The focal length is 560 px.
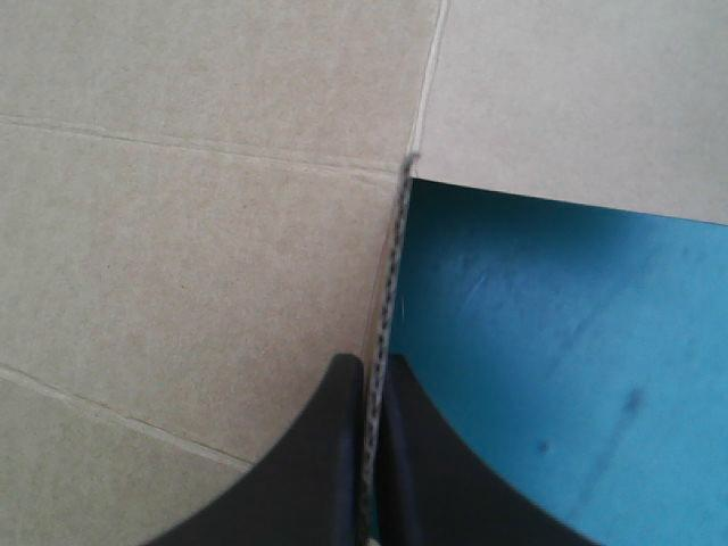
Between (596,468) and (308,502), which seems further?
(596,468)

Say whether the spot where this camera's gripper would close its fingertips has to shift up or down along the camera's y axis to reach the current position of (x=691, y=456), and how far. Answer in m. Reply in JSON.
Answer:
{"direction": "down", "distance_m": 0.046}

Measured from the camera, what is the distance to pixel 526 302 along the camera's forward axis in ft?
0.749

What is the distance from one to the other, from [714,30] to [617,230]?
0.089m

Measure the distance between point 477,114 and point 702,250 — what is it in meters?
0.103

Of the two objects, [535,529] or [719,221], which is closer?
[535,529]

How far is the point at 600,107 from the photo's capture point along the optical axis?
0.759 feet

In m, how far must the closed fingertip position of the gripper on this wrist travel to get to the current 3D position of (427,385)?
0.115

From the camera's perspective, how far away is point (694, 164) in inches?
8.73

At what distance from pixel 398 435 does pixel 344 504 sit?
0.064 feet

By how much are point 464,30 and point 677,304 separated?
143 mm

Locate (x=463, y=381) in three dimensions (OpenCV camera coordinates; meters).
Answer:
(0.041, 0.055, 0.229)

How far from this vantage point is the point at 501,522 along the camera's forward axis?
0.209 feet

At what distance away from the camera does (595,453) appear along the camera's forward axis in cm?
21.7

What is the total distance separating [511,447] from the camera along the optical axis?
0.223 m

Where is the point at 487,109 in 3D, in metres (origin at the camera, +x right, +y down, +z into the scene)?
(0.053, -0.058, 0.241)

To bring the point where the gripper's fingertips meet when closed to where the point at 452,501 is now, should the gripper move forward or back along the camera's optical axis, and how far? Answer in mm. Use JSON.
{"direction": "back", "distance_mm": 54}

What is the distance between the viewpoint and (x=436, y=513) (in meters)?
0.066

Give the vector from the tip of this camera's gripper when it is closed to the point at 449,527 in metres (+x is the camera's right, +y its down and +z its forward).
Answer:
(0.008, -0.001, -0.060)

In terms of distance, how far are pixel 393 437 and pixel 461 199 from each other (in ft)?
0.542

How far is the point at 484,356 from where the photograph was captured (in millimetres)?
229

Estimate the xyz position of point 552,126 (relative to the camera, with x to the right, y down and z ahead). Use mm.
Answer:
(79, -50, 234)

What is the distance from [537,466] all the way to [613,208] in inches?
4.18

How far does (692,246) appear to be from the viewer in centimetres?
22.0
